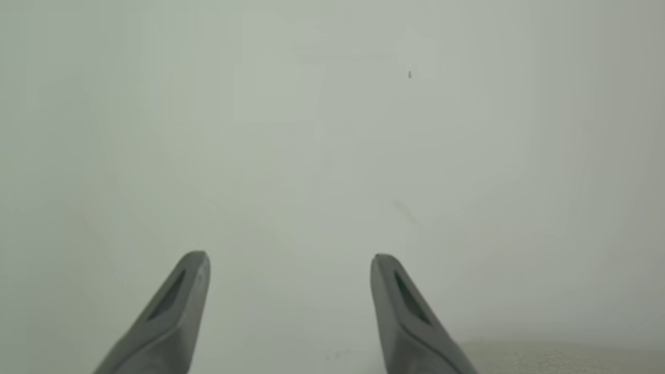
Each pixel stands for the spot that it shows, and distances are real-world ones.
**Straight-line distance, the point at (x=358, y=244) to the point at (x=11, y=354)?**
~602 millimeters

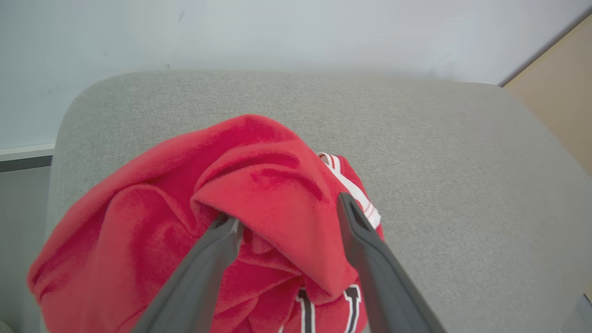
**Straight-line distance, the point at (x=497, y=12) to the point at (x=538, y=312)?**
~550 millimeters

